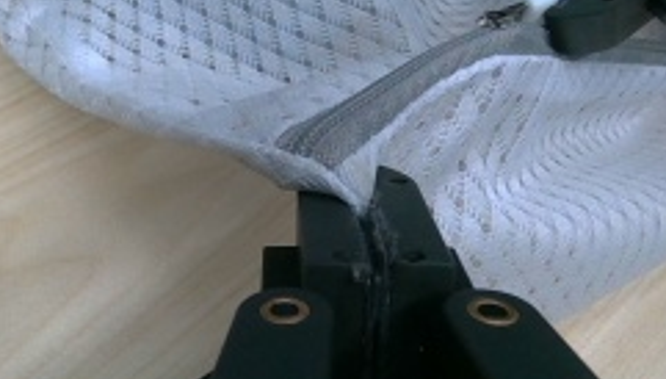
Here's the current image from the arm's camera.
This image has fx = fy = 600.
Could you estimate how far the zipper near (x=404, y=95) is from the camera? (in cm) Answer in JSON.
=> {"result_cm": 10.2}
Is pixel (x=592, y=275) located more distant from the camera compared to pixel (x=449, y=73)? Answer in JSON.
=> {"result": true}
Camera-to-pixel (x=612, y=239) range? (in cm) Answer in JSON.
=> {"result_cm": 15.5}
